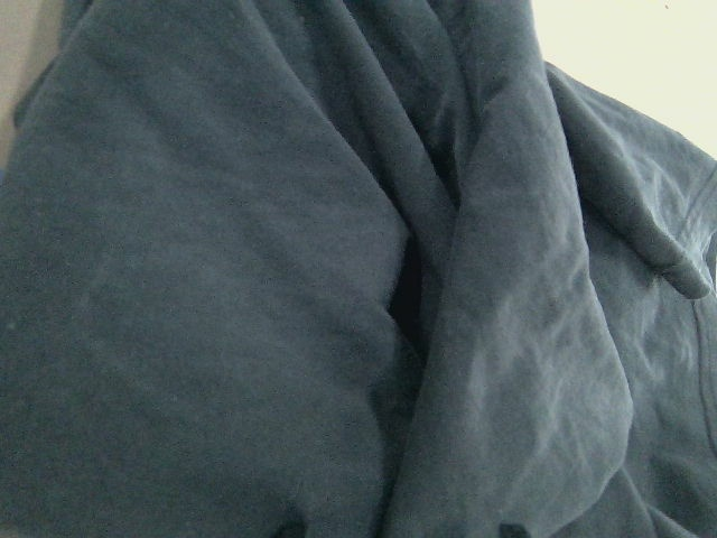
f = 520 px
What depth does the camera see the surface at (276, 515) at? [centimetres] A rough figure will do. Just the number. 14
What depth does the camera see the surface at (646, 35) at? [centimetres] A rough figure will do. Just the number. 36
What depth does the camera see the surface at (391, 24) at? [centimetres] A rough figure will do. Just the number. 19
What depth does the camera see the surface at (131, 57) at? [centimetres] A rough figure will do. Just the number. 15
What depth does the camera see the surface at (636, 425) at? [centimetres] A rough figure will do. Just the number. 22
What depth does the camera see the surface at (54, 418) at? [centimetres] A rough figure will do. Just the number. 12
